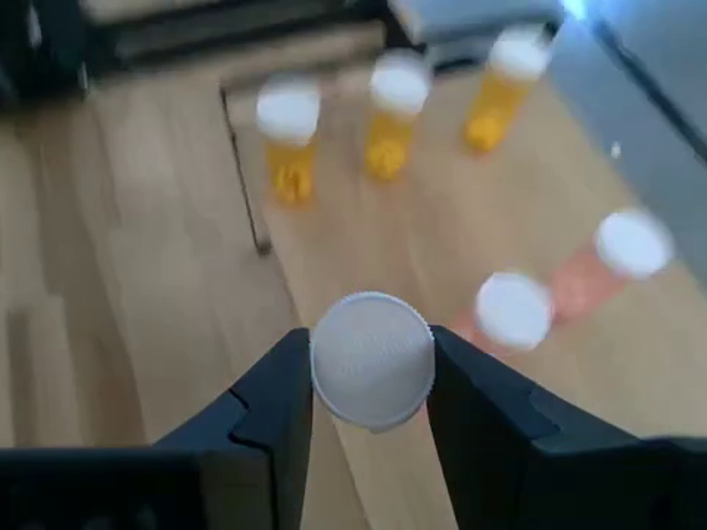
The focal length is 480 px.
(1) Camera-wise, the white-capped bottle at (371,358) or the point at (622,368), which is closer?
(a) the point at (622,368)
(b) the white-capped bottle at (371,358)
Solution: (b) the white-capped bottle at (371,358)
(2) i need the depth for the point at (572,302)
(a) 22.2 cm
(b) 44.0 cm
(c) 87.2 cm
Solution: (a) 22.2 cm
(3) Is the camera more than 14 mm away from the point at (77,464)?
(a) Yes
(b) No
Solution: (a) Yes
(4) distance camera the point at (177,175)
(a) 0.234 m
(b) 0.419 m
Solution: (b) 0.419 m
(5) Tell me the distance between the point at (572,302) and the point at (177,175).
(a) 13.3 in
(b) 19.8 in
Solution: (a) 13.3 in
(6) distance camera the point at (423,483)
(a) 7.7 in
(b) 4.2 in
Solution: (a) 7.7 in
